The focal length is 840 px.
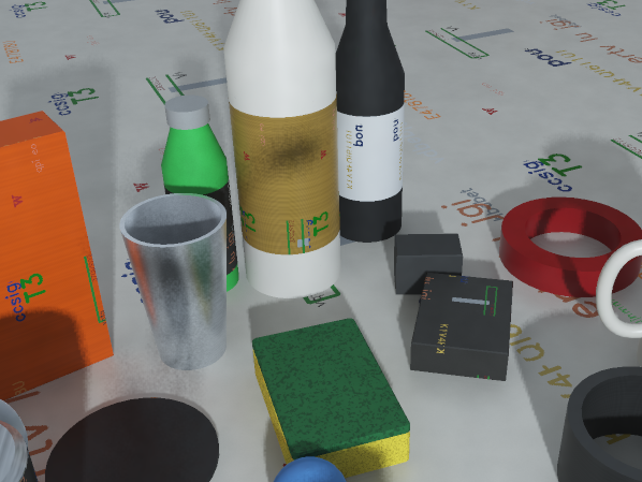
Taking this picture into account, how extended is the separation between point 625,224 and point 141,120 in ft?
1.74

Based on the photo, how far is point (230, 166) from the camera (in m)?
0.83

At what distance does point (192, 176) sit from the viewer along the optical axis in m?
0.59

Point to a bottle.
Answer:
[368, 105]

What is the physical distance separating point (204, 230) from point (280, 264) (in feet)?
0.25

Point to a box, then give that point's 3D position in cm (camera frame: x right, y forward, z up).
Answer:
(16, 254), at (-18.4, 51.7, -0.8)

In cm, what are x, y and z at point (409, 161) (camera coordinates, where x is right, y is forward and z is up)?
(8.8, 82.8, 7.9)

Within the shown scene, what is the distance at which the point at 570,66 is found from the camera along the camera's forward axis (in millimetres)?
1036

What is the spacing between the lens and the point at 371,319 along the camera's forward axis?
0.62 m

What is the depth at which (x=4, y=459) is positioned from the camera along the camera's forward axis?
0.35m

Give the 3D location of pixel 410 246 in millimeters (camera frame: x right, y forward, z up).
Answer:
(68, 631, -4)

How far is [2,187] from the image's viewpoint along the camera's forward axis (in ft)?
1.62

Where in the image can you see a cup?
[180, 275]

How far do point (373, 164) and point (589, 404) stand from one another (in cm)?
26.7

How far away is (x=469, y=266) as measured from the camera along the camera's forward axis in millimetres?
669

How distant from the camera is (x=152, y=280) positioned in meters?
0.53
